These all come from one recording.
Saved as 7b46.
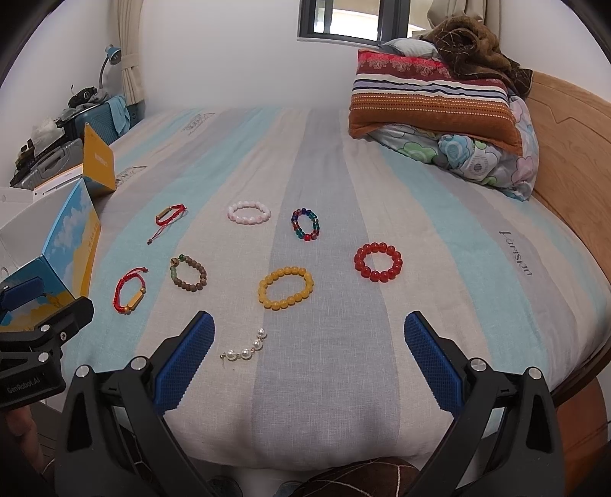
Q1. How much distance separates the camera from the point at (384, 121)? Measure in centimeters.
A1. Approximately 74.5 cm.

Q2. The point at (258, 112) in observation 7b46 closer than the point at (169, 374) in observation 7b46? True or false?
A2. False

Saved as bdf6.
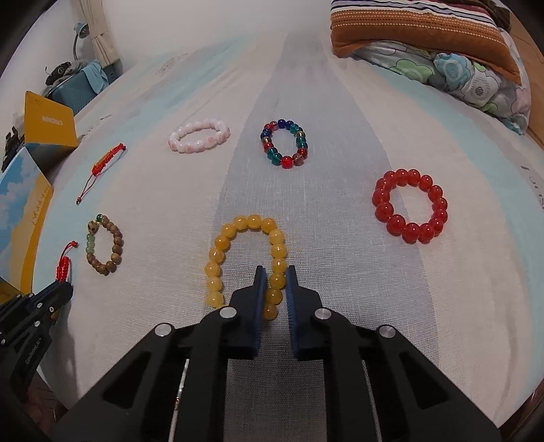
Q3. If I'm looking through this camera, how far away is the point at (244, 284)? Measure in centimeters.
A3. Somewhere near 12.0 cm.

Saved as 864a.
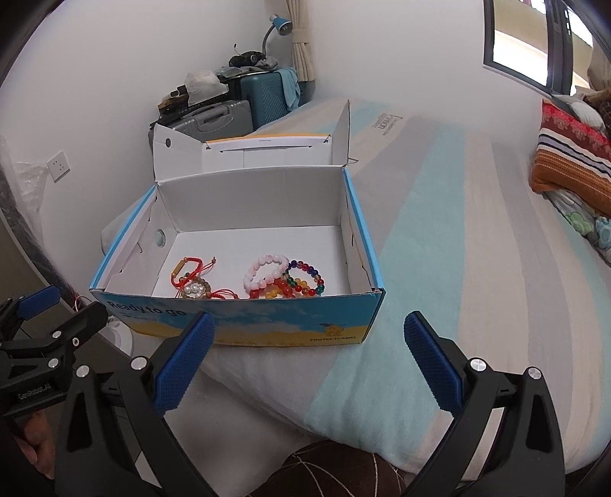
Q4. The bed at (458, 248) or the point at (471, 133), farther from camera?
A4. That's the point at (471, 133).

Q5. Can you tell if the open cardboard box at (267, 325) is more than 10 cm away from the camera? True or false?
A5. True

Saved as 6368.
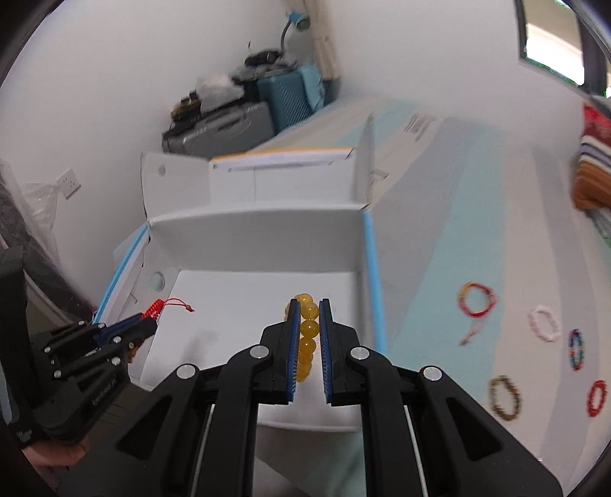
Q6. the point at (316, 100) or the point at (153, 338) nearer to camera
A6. Should be the point at (153, 338).

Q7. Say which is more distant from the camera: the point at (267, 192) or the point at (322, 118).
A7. The point at (322, 118) lies farther out.

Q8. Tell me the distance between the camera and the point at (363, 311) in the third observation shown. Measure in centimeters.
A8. That's 21.4 cm.

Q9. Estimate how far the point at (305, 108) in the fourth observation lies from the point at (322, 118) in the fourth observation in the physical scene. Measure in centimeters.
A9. ~20.8 cm

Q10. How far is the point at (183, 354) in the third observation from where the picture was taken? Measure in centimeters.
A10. I'd estimate 7.3 cm.

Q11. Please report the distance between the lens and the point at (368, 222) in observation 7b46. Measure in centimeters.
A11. I'd say 40.7 cm.

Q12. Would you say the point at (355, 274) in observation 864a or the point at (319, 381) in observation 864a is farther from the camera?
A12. It's the point at (355, 274) in observation 864a.

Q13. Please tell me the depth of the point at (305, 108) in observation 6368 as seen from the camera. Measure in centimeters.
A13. Somewhere near 102.8 cm.

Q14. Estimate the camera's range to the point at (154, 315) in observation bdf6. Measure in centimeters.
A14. Estimated at 10.8 cm.

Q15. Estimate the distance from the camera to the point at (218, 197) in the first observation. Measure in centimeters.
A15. Roughly 43.9 cm.

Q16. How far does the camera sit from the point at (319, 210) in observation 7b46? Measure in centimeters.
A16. Maybe 42.4 cm.

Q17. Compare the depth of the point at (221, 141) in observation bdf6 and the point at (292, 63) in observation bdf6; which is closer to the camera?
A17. The point at (221, 141) in observation bdf6, I think.

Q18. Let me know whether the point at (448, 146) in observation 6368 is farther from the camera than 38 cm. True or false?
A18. True

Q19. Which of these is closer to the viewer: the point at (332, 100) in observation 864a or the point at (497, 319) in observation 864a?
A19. The point at (497, 319) in observation 864a, it seems.

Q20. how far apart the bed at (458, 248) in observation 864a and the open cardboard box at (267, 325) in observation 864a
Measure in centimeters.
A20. They're about 36.4 cm apart.

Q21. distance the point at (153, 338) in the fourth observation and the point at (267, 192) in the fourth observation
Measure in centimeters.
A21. 37.8 cm or so.

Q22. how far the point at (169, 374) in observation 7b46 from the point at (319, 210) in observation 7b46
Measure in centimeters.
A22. I'd say 38.3 cm.

